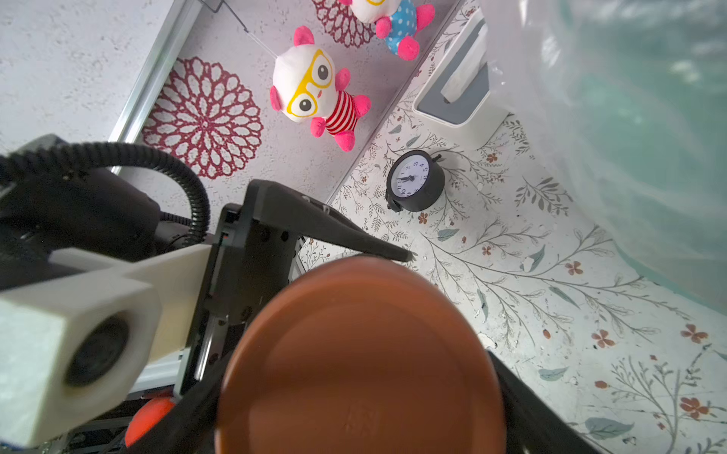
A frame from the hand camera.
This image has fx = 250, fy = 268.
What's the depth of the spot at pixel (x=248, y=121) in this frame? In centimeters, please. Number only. 52.6
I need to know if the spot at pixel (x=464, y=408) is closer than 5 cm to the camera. No.
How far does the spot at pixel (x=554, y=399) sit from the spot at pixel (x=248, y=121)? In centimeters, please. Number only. 61.4
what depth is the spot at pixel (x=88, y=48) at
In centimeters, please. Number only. 37.6
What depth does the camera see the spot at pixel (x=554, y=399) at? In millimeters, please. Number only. 240
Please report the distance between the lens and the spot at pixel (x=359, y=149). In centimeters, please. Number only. 61.0
